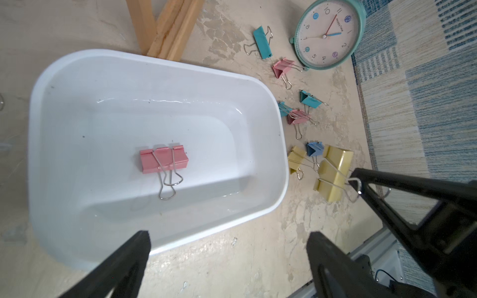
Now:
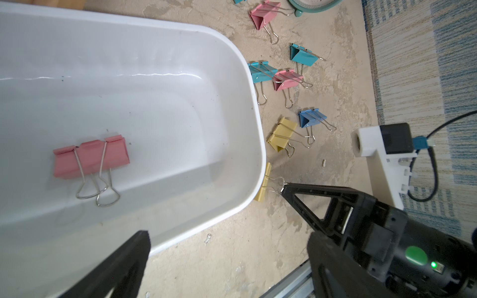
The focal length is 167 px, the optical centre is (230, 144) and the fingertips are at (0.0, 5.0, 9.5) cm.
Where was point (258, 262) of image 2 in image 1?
[272, 272]
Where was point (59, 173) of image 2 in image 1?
[143, 168]
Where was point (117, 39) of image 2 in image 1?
[193, 80]
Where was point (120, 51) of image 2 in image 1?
[192, 87]
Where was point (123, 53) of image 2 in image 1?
[193, 88]
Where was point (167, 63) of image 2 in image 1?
[218, 98]
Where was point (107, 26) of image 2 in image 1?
[194, 73]
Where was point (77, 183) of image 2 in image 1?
[149, 178]
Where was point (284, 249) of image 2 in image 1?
[295, 263]
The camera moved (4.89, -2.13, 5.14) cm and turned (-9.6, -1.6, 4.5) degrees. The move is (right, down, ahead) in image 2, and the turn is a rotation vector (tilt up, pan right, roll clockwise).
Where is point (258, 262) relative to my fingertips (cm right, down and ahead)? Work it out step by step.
Same point in image 1: (272, 272)
Lens distortion: small
With the camera's turn undone = (272, 272) rotated by (9.6, 1.6, -4.5) degrees = (280, 230)
Disparity in y = 230 - 262 = -32 px
Pixels from centre = 230 - 144 = 86 px
Depth = (focal length * move down - pixels from centre * move ahead) / disparity = (167 * (-2.13) - 86 * 5.14) / (-32) = (-355.71 - 442.04) / (-32) = -797.75 / (-32) = 24.9 cm
Right of the camera ~ 4.1 cm
Down from the camera ~ 16.5 cm
Offset = (right, down, depth) - fingertips = (4.1, 16.5, 24.9) - (0.0, 5.0, 9.5) = (4.1, 11.5, 15.4) cm
Between the fingers? no
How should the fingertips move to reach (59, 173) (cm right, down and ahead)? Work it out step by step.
Same point in image 1: (143, 168)
Lens distortion: small
With the camera's turn undone = (143, 168) rotated by (9.6, 1.6, -4.5) degrees = (151, 146)
Disparity in x = 151 - 59 = 92 px
Pixels from centre = 151 - 230 = -79 px
Depth = (focal length * move right - pixels from centre * move ahead) / disparity = (167 * 4.89 - (-79) * 5.14) / 92 = (816.63 - (-406.06)) / 92 = 1222.69 / 92 = 13.3 cm
Right of the camera = (x - centre x) * depth / focal length = (59 - 230) * 13.3 / 167 = -13.6 cm
Down from the camera = (y - centre y) * depth / focal length = (173 - 144) * 13.3 / 167 = 2.3 cm
Offset = (right, down, depth) - fingertips = (-13.6, 2.3, 13.3) - (0.0, 5.0, 9.5) = (-13.6, -2.7, 3.8) cm
Between the fingers? no
